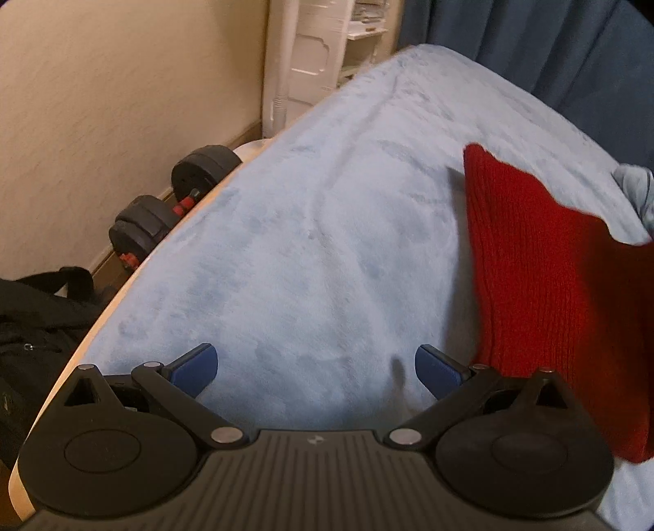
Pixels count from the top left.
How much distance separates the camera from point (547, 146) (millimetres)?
approximately 501 millimetres
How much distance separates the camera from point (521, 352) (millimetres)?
approximately 157 millimetres
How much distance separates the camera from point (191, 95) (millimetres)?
approximately 629 millimetres
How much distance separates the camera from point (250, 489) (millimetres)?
approximately 43 millimetres
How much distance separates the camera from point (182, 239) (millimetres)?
approximately 201 millimetres
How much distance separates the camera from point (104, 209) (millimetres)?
approximately 558 millimetres
